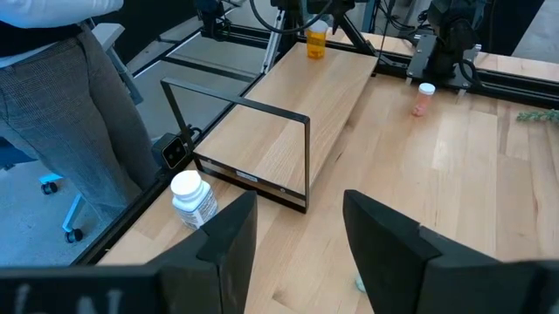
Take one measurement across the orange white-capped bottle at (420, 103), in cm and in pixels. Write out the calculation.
Physical span ≈ 6.4 cm
Edges: (416, 115), (429, 83)
Apparent span = √((429 − 416)² + (115 − 83)²) = 35 px
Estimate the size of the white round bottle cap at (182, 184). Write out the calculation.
Physical span ≈ 3.8 cm
Edges: (173, 191), (198, 174)
Apparent span = √((198 − 173)² + (191 − 174)²) = 30 px
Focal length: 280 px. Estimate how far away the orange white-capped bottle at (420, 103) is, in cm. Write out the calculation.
Distance from the camera = focal length × physical span ÷ apparent span = 280 × 6.4 ÷ 35 = 51.2 cm
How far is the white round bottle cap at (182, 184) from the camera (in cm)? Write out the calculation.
Distance from the camera = focal length × physical span ÷ apparent span = 280 × 3.8 ÷ 30 = 35.5 cm
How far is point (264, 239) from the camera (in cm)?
39.6
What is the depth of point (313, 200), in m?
0.437
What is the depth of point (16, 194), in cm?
156.4
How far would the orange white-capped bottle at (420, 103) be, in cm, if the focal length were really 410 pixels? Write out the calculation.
Distance from the camera = focal length × physical span ÷ apparent span = 410 × 6.4 ÷ 35 = 75.0 cm
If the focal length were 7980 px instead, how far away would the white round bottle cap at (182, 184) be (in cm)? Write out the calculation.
Distance from the camera = focal length × physical span ÷ apparent span = 7980 × 3.8 ÷ 30 = 1010.8 cm
